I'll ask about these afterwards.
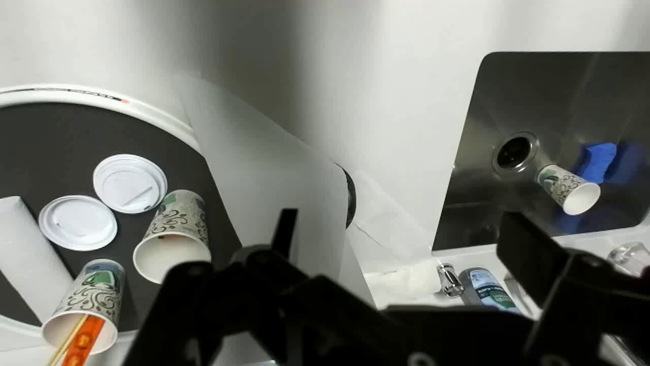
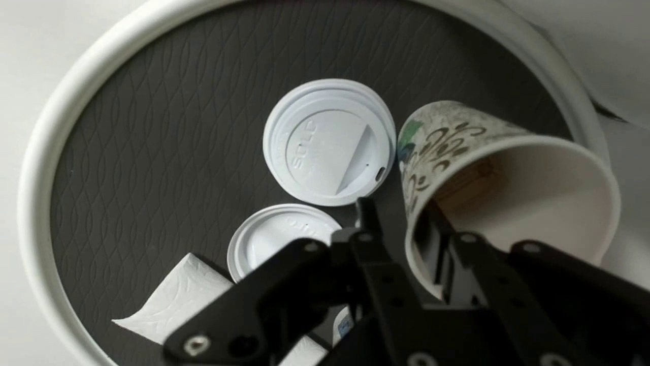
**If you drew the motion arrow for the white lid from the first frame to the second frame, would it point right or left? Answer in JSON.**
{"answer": "right"}

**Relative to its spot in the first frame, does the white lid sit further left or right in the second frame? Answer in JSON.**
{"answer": "right"}

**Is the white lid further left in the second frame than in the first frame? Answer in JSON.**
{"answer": "no"}

